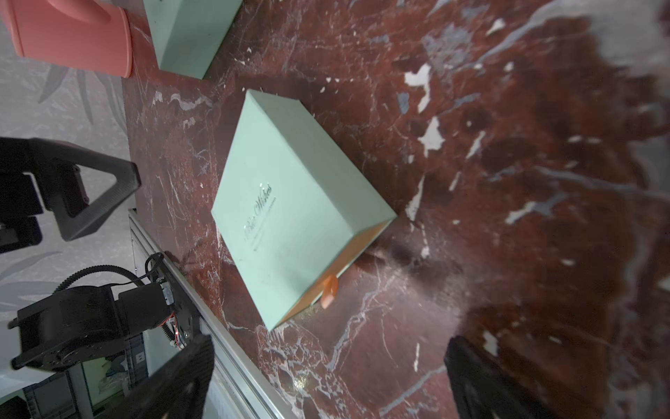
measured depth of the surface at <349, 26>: 0.117 metres
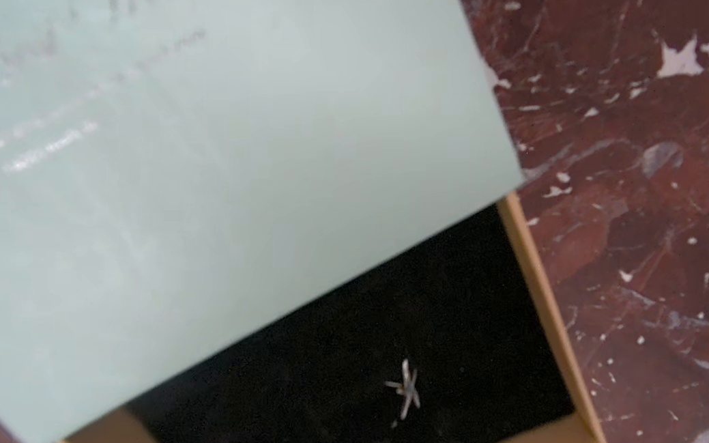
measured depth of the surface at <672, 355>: 0.132 metres
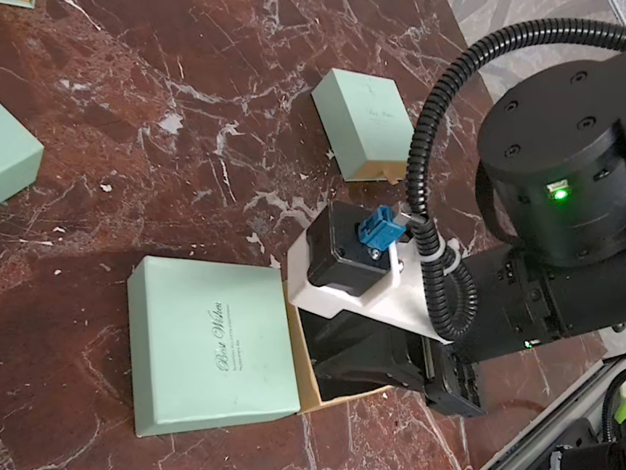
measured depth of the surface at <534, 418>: 0.505 metres
